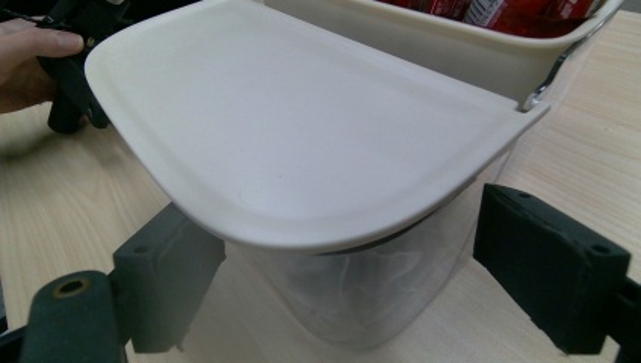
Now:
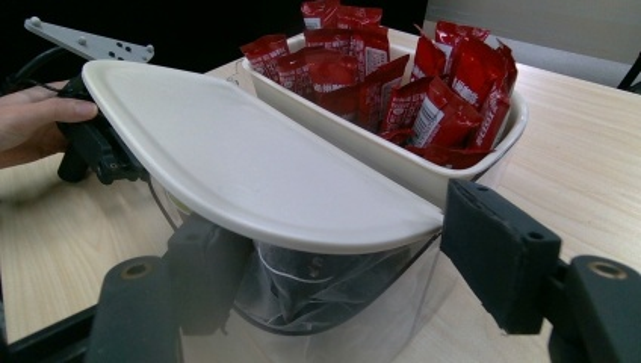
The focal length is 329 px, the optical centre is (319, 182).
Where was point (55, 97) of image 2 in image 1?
[33, 28]
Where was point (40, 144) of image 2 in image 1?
[24, 90]
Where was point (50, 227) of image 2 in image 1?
[44, 180]
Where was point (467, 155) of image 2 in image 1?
[560, 21]
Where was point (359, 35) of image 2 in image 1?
out of view
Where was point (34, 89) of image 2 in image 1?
[11, 22]
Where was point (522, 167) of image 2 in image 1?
[562, 102]
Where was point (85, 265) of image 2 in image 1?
[82, 217]
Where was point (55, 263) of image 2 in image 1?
[50, 216]
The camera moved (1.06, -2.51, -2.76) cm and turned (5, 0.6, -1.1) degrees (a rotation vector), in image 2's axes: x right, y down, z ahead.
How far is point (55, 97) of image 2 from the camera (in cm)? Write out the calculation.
Same point in image 1: (33, 28)
Lens distortion: small
Corrected for the turn = (33, 28) rotated by (-5, -0.6, 1.1) degrees = (40, 55)
Parallax in y = 55 - 97 = -42 px
Pixels from centre = 55 - 182 = -127 px
Depth = (focal length * move down - pixels from centre * move ahead) / parallax = (329 * (-2.51) - (-127) * (-2.76)) / (-42) = (-825.79 - 350.52) / (-42) = -1176.31 / (-42) = 28.0 cm
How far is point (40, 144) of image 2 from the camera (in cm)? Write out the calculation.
Same point in image 1: (24, 90)
Lens distortion: small
Corrected for the turn = (24, 90) rotated by (-5, -0.6, 1.1) degrees = (26, 114)
Parallax in y = 114 - 144 = -30 px
Pixels from centre = 114 - 182 = -68 px
Depth = (focal length * move down - pixels from centre * move ahead) / parallax = (329 * (-2.51) - (-68) * (-2.76)) / (-30) = (-825.79 - 187.68) / (-30) = -1013.47 / (-30) = 33.8 cm
